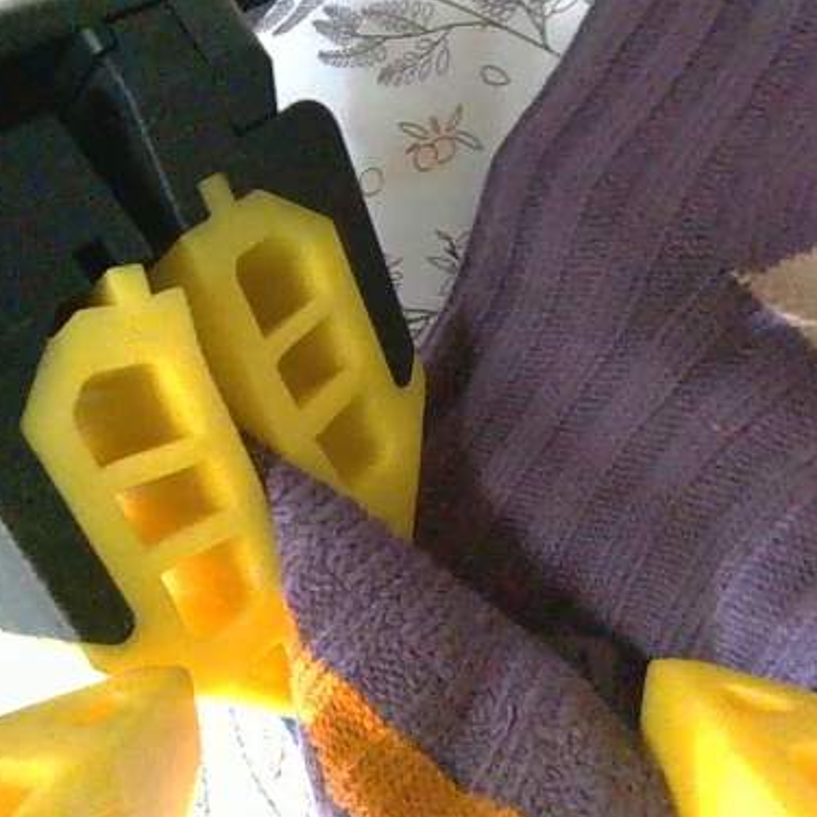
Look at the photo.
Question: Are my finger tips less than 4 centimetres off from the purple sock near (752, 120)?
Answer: no

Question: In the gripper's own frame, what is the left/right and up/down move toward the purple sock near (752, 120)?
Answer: 4.9 centimetres right, 5.4 centimetres up

